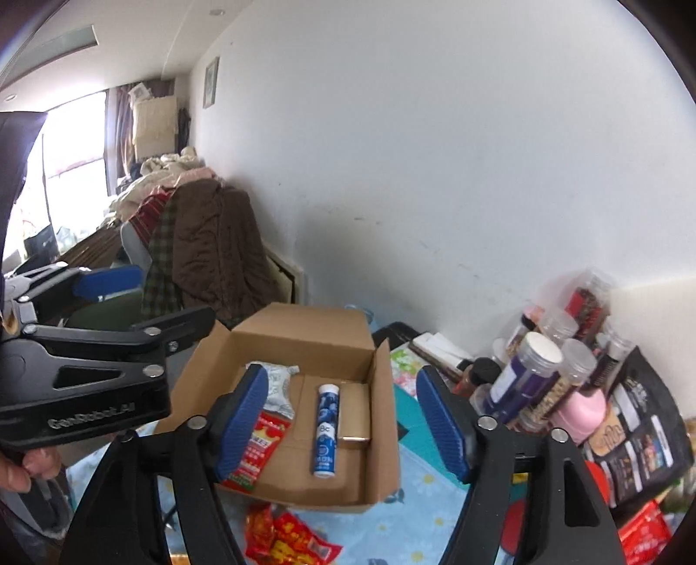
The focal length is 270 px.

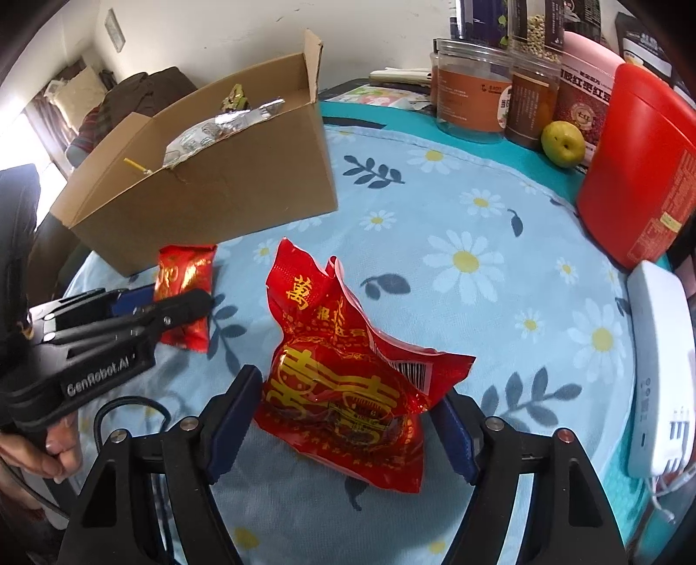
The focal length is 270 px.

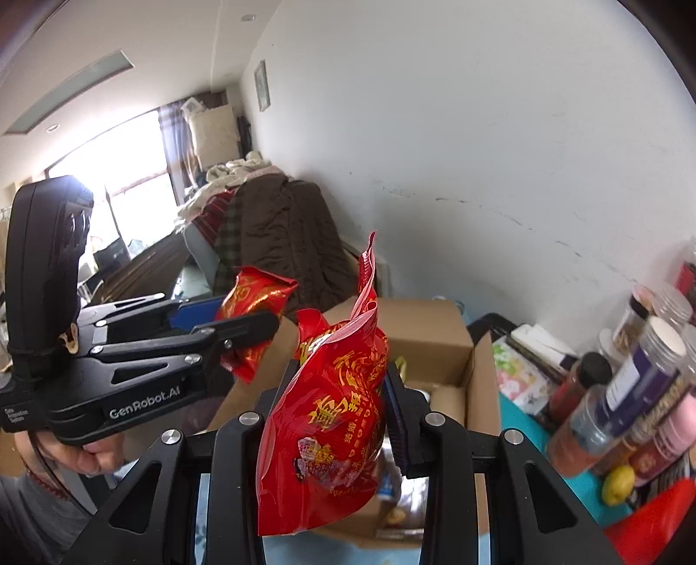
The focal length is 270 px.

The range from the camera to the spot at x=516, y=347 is 40 centimeters.
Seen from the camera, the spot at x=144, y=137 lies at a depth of 227 centimeters.
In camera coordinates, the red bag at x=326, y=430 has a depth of 7 centimeters.
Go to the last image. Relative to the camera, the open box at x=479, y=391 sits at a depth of 25 centimeters.
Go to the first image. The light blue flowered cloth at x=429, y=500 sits 28 centimeters from the camera.
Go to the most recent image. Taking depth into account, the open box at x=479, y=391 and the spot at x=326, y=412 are 24 centimeters apart.
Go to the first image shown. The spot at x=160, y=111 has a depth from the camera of 174 centimeters.
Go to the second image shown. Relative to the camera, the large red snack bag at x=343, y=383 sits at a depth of 9 centimeters.
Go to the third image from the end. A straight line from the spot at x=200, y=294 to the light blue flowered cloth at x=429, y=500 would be 79 centimeters long.
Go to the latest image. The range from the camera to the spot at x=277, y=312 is 16 centimeters.
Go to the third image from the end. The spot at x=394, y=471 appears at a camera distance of 22 centimeters.
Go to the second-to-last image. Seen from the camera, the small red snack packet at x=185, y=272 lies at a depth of 15 centimeters.
